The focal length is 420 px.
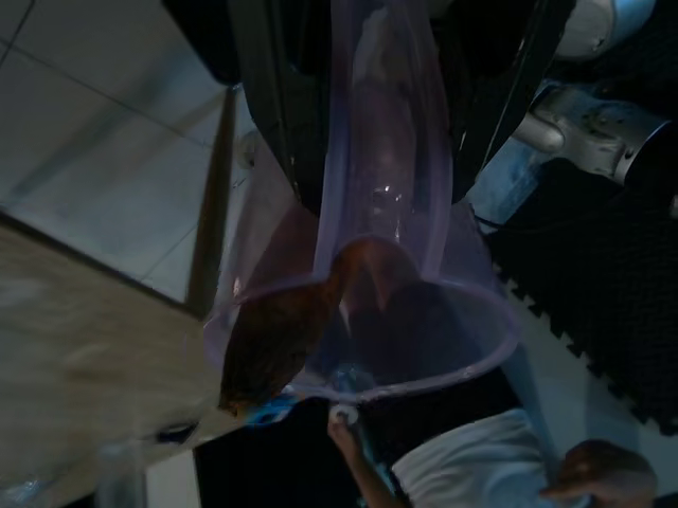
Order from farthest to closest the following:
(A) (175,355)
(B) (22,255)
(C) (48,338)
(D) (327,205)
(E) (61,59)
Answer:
(E) (61,59), (A) (175,355), (C) (48,338), (B) (22,255), (D) (327,205)

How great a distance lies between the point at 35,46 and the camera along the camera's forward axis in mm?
845

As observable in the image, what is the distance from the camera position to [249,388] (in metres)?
0.089

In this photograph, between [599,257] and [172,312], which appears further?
[599,257]

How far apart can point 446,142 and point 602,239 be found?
0.979 metres

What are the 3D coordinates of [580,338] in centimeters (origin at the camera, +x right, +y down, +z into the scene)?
(52.6, 16.9, 91.1)

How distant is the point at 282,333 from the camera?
8.9cm

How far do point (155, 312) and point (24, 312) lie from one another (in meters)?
0.079

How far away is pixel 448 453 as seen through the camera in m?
0.930

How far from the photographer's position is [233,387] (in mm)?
89

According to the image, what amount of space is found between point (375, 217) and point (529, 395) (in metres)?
1.029

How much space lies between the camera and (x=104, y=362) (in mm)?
358

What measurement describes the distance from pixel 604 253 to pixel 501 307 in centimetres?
94.5

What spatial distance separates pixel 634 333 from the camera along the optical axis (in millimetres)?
849

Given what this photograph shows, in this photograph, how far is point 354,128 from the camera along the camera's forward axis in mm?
80

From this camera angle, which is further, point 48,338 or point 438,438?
point 438,438

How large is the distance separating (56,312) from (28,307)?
0.056 feet

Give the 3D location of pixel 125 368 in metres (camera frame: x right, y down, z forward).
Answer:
(-0.195, 0.099, 0.382)

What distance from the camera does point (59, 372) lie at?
1.146 ft

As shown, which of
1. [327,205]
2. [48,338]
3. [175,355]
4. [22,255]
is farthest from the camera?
[175,355]

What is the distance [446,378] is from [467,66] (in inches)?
4.19

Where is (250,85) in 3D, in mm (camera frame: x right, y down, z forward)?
(-14, -28, 68)

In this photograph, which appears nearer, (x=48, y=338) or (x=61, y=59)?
(x=48, y=338)
